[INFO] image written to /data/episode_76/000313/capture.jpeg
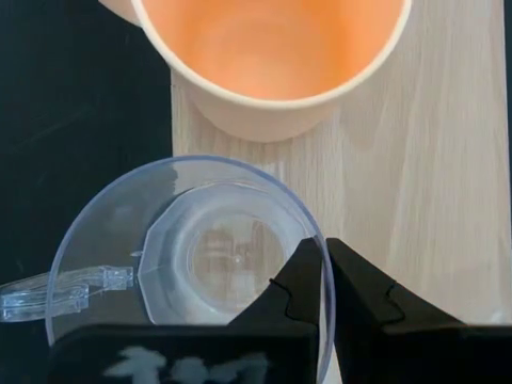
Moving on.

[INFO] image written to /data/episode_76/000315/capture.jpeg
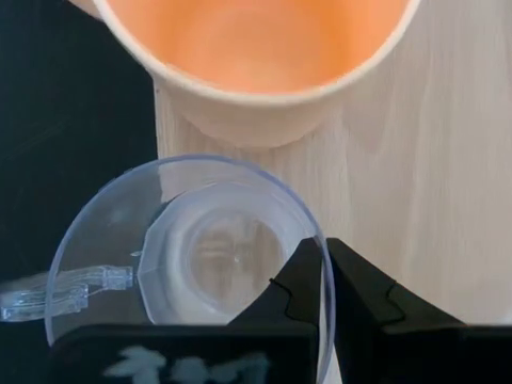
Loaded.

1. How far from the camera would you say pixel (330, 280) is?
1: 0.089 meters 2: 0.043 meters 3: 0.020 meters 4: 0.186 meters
1
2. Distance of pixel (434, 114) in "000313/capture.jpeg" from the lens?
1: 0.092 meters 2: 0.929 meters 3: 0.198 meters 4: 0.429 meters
3
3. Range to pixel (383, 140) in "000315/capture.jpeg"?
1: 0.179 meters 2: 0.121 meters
1
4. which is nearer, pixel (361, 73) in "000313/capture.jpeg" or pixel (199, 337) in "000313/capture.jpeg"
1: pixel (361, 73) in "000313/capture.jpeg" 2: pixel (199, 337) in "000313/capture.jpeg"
2
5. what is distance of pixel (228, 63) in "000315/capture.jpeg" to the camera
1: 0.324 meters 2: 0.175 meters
2
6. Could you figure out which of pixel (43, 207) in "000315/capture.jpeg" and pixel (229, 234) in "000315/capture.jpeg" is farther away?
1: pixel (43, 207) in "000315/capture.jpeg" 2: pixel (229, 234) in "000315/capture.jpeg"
1
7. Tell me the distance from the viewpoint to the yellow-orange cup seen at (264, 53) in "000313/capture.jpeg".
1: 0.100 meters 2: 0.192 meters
2
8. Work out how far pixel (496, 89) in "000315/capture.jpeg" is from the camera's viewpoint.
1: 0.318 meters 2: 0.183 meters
2
